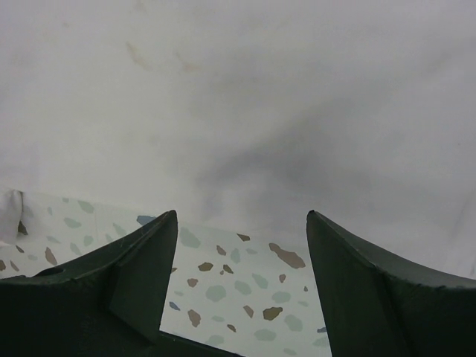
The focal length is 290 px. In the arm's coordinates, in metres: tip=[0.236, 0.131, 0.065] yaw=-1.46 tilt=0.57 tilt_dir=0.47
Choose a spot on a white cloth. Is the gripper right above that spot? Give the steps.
White cloth: pixel (243, 115)
Spot straight below the gripper: (260, 181)
Gap right in the picture ≈ -0.011 m
Gap up in the picture ≈ 0.045 m
Picture right, in the arm's axes = (cos(yaw), sin(yaw)) = (cos(-1.46), sin(-1.46)) = (0.111, -0.994)
Picture up, in the arm's axes = (-sin(yaw), cos(yaw)) = (0.994, 0.111)
Move = gap right × picture right + gap up × picture up = -0.011 × (0.111, -0.994) + 0.045 × (0.994, 0.111) = (0.044, 0.016) m
New position = tip + move = (0.236, 0.131) + (0.044, 0.016) = (0.280, 0.147) m
Distance to move = √(0.044² + 0.016²) = 0.047 m
Lined up (within 0.02 m)? 0.047 ≥ 0.02, so no
